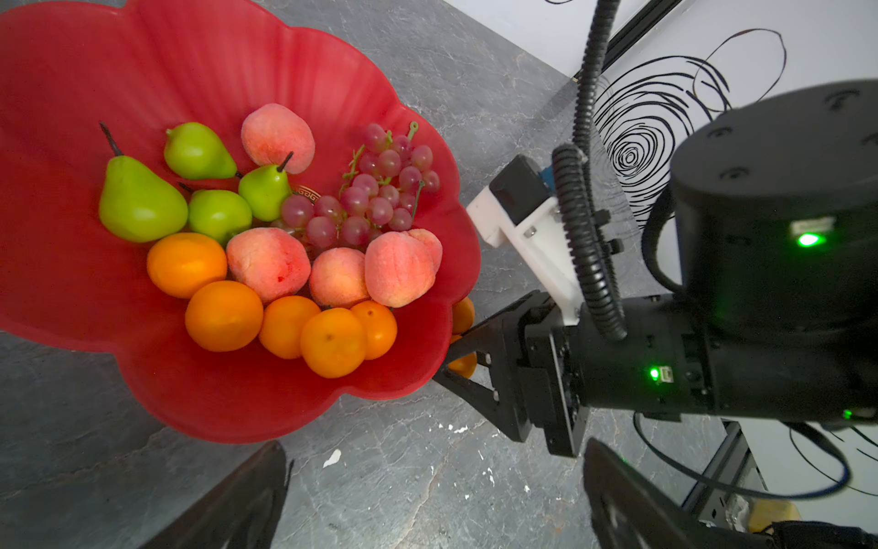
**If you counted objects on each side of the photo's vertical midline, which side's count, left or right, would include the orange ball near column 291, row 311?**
left

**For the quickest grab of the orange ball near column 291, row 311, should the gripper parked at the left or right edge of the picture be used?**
left

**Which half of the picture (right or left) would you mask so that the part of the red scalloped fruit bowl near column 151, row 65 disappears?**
left

